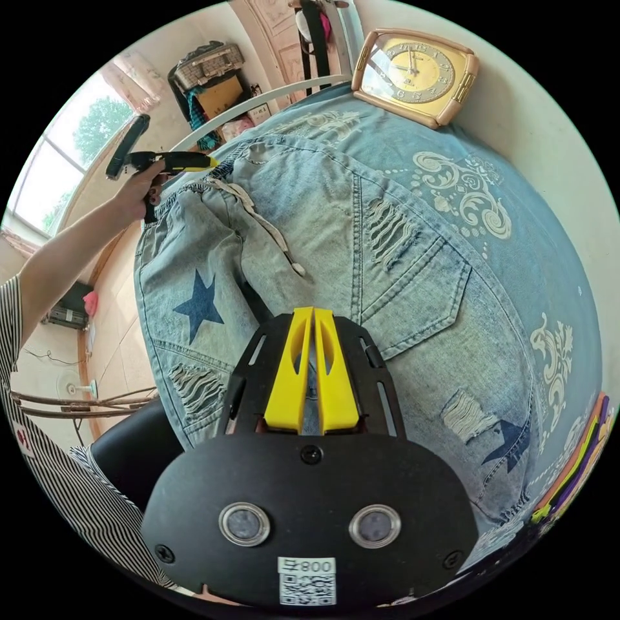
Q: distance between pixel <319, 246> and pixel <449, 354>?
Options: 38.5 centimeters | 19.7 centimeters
19.7 centimeters
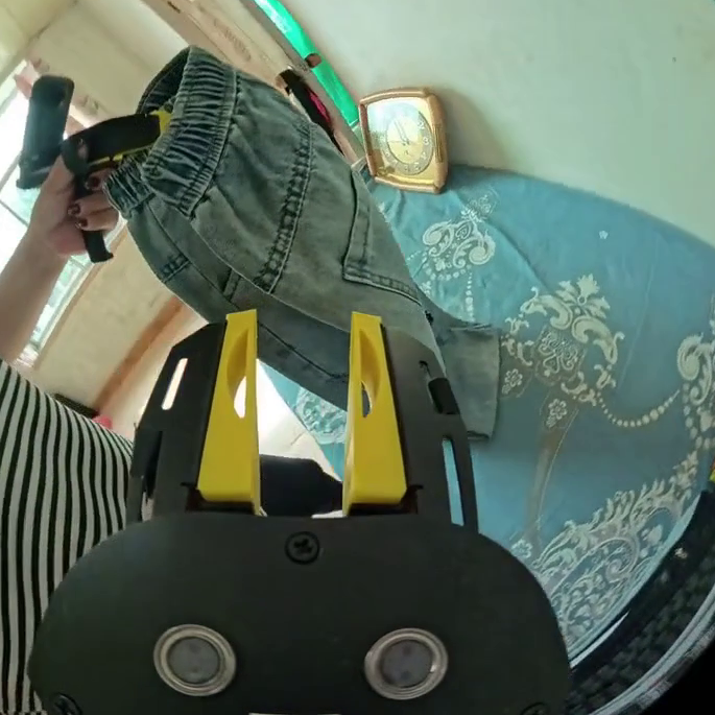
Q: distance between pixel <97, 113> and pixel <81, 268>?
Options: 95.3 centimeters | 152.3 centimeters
152.3 centimeters
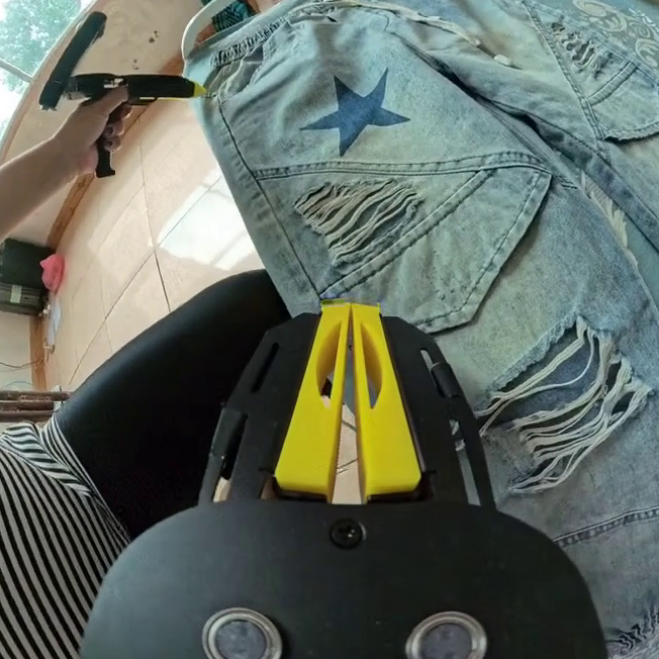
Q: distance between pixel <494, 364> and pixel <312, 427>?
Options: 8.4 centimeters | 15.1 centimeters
15.1 centimeters
